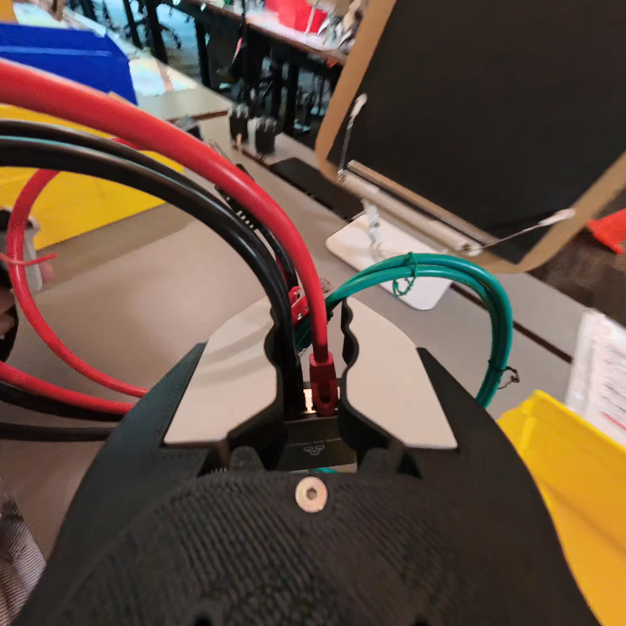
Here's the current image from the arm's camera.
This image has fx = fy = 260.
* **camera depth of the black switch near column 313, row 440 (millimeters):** 129
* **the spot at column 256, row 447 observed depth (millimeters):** 72
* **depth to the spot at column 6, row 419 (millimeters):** 261
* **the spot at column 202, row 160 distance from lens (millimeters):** 65
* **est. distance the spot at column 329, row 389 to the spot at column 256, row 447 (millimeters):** 52
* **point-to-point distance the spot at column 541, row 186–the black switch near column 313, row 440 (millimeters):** 343
